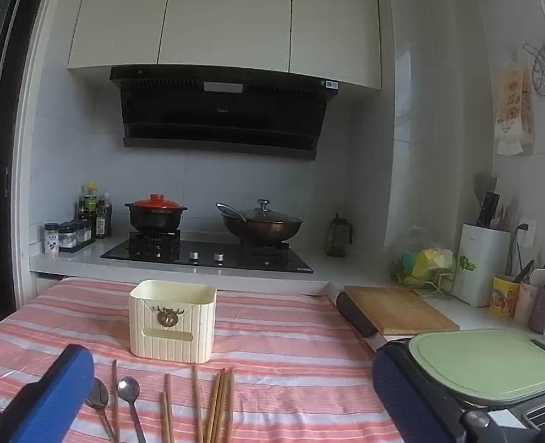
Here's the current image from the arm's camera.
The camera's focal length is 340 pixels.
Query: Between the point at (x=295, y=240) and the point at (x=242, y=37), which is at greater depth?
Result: the point at (x=295, y=240)
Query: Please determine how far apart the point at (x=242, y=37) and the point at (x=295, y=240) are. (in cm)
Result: approximately 97.0 centimeters
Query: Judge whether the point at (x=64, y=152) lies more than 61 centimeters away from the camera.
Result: yes
